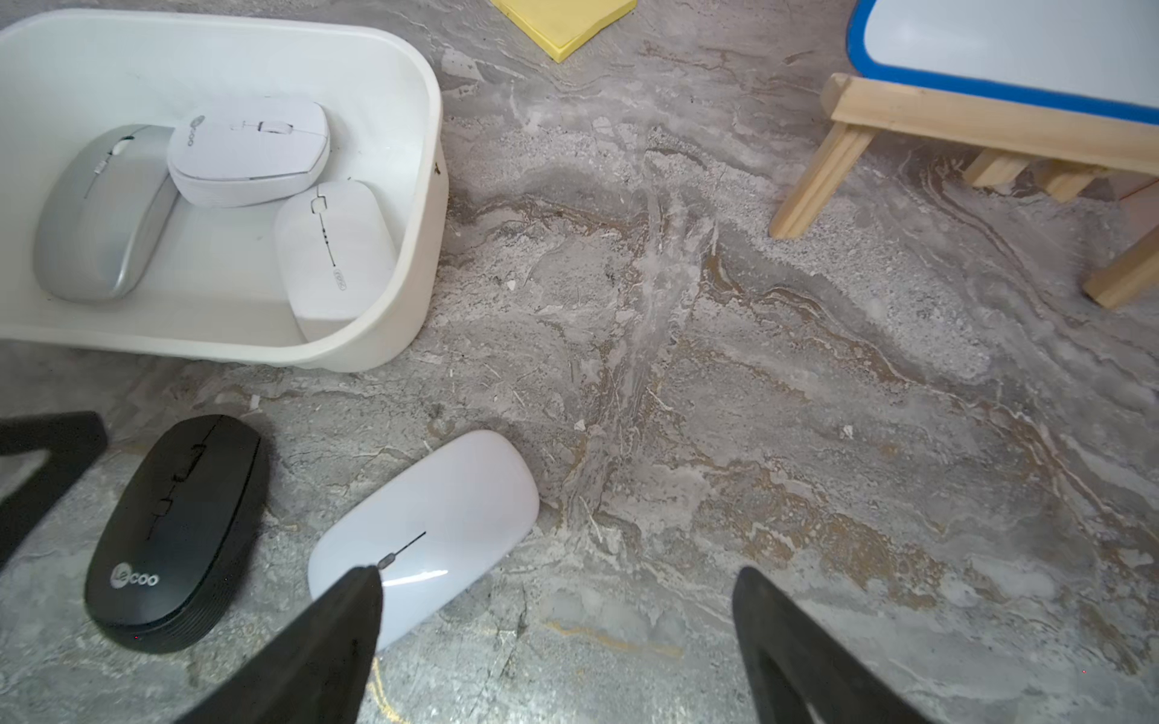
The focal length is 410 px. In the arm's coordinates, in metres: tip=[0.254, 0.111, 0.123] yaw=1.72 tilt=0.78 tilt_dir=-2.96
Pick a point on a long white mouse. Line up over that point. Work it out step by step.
Long white mouse: at (436, 526)
Where the gripper would land: (565, 540)
Gap right in the picture: about -0.059 m
Gap up in the picture: about 0.007 m
Picture right, in the arm's axes = (cos(yaw), sin(yaw)) = (cos(1.72), sin(1.72)) = (-0.149, 0.989)
Picture up, in the arm's axes = (-sin(yaw), cos(yaw)) = (-0.989, -0.149)
Move = gap right * picture right + gap up * picture up = -0.059 * (-0.149, 0.989) + 0.007 * (-0.989, -0.149) = (0.002, -0.059) m
Goal = tip + move = (0.254, 0.111) + (0.002, -0.059) = (0.256, 0.052) m
Distance to move = sqrt(0.002^2 + (-0.059)^2) = 0.059 m
Lined up before moving (within 0.02 m)? 0.059 >= 0.02, so no
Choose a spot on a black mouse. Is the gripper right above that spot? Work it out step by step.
Black mouse: at (171, 556)
Where the gripper would land: (565, 540)
Gap right in the picture: about -0.172 m
Gap up in the picture: about -0.005 m
Picture right, in the arm's axes = (cos(yaw), sin(yaw)) = (cos(1.72), sin(1.72)) = (-0.149, 0.989)
Picture up, in the arm's axes = (-sin(yaw), cos(yaw)) = (-0.989, -0.149)
Move = gap right * picture right + gap up * picture up = -0.172 * (-0.149, 0.989) + (-0.005) * (-0.989, -0.149) = (0.031, -0.169) m
Goal = tip + move = (0.254, 0.111) + (0.031, -0.169) = (0.285, -0.058) m
Distance to move = sqrt(0.031^2 + (-0.169)^2) = 0.172 m
Lined up (within 0.02 m)? 0.172 >= 0.02, so no
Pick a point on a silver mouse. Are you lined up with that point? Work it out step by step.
Silver mouse: at (114, 192)
Where the gripper would land: (565, 540)
Gap right in the picture: about -0.264 m
Gap up in the picture: about 0.176 m
Picture right, in the arm's axes = (cos(yaw), sin(yaw)) = (cos(1.72), sin(1.72)) = (-0.149, 0.989)
Picture up, in the arm's axes = (-sin(yaw), cos(yaw)) = (-0.989, -0.149)
Move = gap right * picture right + gap up * picture up = -0.264 * (-0.149, 0.989) + 0.176 * (-0.989, -0.149) = (-0.135, -0.287) m
Goal = tip + move = (0.254, 0.111) + (-0.135, -0.287) = (0.119, -0.176) m
Distance to move = sqrt((-0.135)^2 + (-0.287)^2) = 0.317 m
Lined up (within 0.02 m)? 0.317 >= 0.02, so no
